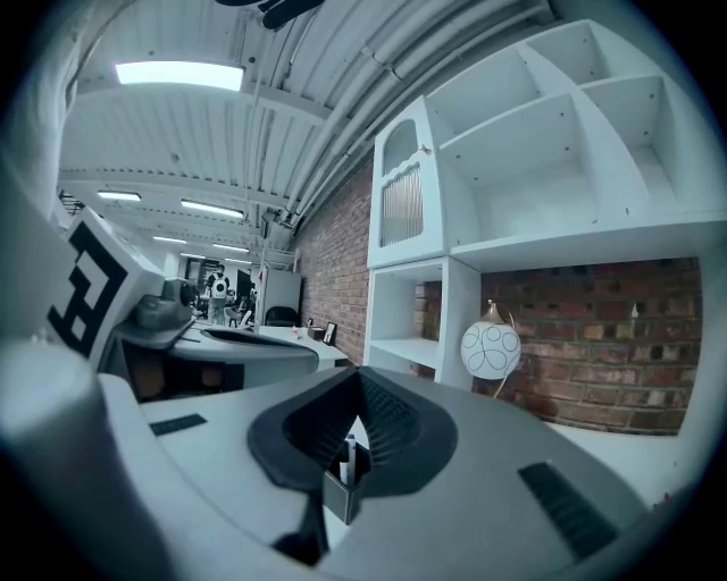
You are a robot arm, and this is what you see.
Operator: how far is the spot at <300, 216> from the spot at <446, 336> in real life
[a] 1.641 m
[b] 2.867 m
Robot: b
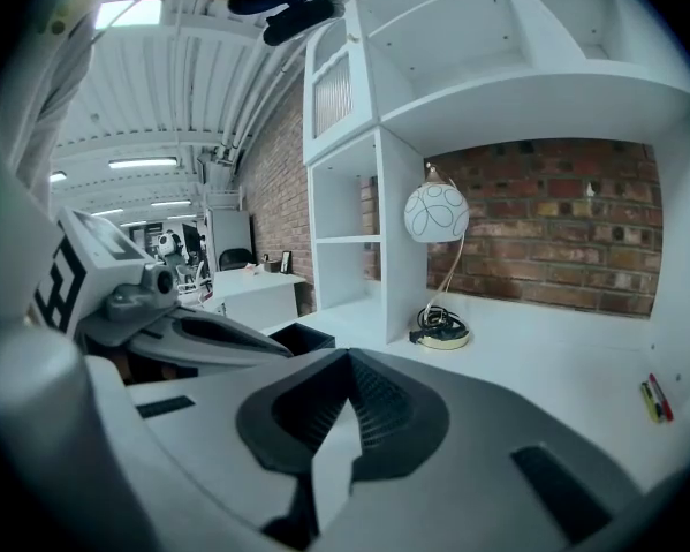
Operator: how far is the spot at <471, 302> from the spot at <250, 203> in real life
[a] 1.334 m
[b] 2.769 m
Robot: b
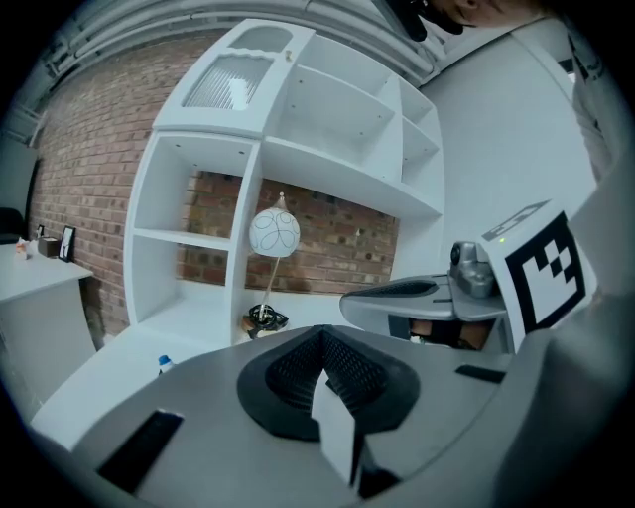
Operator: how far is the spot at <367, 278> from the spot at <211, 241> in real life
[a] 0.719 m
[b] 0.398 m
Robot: a
